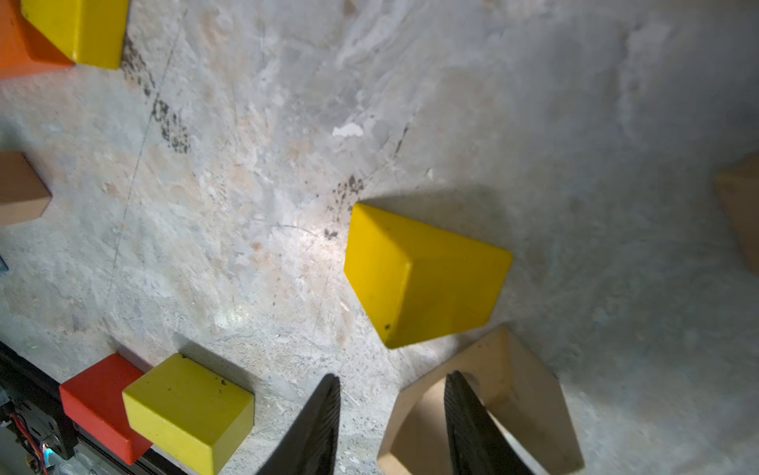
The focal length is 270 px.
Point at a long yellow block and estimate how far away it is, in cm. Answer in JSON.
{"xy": [188, 409], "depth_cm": 13.9}
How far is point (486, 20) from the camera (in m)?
0.07
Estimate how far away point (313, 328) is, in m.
0.12
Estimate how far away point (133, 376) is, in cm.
17.8
